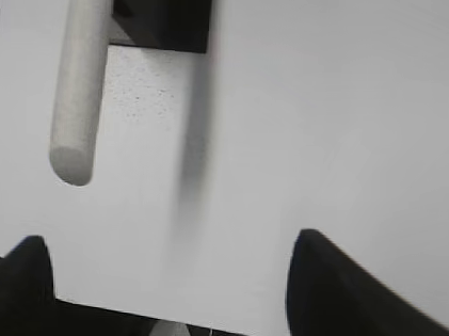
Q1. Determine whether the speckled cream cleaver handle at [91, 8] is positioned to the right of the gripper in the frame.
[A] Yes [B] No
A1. [B]

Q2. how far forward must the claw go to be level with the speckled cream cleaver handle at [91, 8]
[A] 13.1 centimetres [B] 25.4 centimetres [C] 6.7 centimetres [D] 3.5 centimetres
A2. [A]

